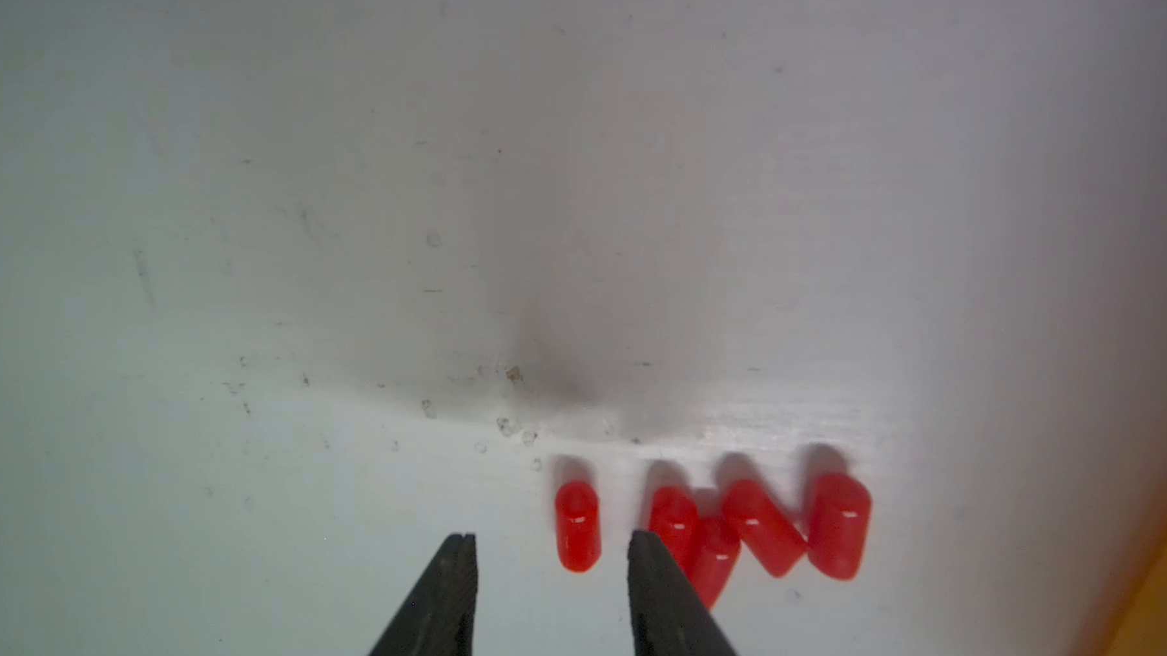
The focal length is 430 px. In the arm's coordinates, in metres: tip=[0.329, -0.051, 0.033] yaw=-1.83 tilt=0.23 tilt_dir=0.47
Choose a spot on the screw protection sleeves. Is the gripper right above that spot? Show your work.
Screw protection sleeves: pixel (578, 533)
Going straight down, the gripper lands at: (566, 489)
Offset right in the image ≈ 0.003 m
Offset up in the image ≈ -0.011 m
Image right, in the arm's axes = (cos(yaw), sin(yaw)) = (cos(-1.83), sin(-1.83)) = (-0.256, -0.967)
Image up, in the arm's axes = (-sin(yaw), cos(yaw)) = (0.967, -0.256)
Move = offset right × image right + offset up × image up = 0.003 × (-0.256, -0.967) + (-0.011) × (0.967, -0.256) = (-0.011, 0.000) m
Goal = tip + move = (0.329, -0.051) + (-0.011, 0.000) = (0.318, -0.051) m
Length of the move = √((-0.011)² + 0.000²) = 0.011 m
Lined up (within 0.02 m)? 0.011 < 0.02, so yes
